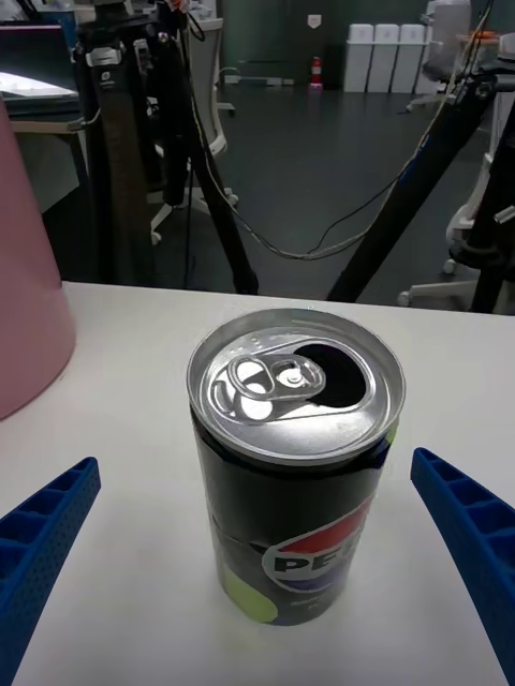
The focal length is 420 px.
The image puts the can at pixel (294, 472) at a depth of 0.086 m.
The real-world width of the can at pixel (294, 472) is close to 0.047 m.
